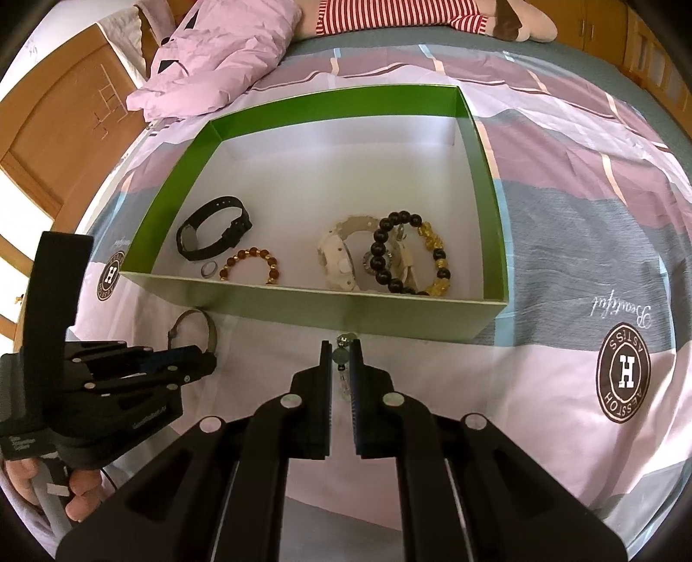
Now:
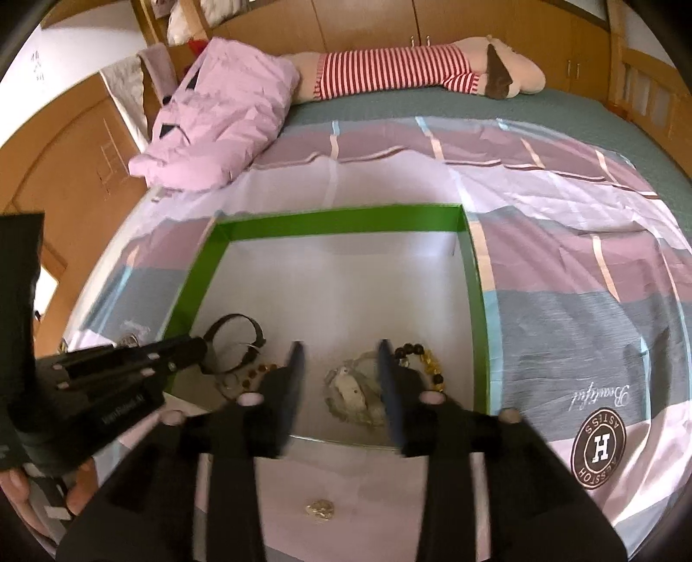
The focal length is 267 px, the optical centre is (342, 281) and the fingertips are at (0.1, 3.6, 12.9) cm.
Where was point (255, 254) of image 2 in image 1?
[249, 154]
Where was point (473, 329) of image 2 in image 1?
[479, 207]
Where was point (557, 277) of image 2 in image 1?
[566, 181]
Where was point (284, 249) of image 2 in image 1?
[280, 145]
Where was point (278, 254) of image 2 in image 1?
[274, 151]
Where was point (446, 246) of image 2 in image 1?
[445, 136]
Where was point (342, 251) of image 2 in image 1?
[340, 142]
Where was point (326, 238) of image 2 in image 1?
[321, 125]
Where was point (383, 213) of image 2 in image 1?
[382, 93]
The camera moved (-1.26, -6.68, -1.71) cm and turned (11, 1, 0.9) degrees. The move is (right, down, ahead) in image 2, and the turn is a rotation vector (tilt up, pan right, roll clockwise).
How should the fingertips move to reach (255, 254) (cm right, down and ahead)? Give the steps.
In image 1: (249, 154)
Lens distortion: too large to triangulate
Depth by eye ~ 32.8 cm
Right of the camera ~ -11.1 cm
Down from the camera ~ -3.5 cm
From the fingertips = (right, down, depth) - fingertips = (-11.1, -3.5, 32.8) - (0.1, 3.6, 12.9) = (-11.2, -7.1, 19.9) cm
Is that point where the fingertips would close? no
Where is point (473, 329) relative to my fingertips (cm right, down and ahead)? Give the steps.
In image 1: (479, 207)
Lens distortion: too large to triangulate
Depth by eye ~ 18.3 cm
Right of the camera ~ 10.0 cm
Down from the camera ~ 3.6 cm
From the fingertips = (right, down, depth) - fingertips = (10.0, 3.6, 18.3) - (0.1, 3.6, 12.9) = (9.9, 0.0, 5.4) cm
Is that point where the fingertips would close? no
